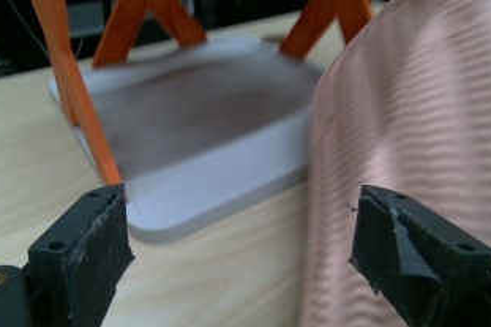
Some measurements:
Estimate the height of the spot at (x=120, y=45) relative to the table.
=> 2.1 cm.
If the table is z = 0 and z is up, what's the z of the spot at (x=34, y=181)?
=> 0.0 cm.
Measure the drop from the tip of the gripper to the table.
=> 6.6 cm.
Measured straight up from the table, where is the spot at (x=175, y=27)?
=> 2.5 cm.
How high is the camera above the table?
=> 14.8 cm.
